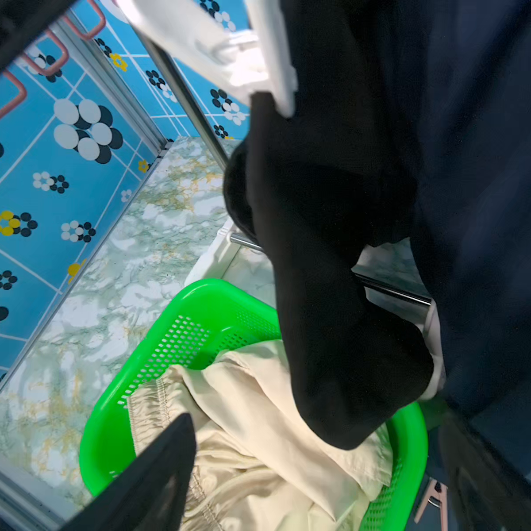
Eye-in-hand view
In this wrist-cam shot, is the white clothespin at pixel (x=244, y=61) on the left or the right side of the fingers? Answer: left
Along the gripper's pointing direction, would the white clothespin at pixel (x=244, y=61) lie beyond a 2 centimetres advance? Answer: yes
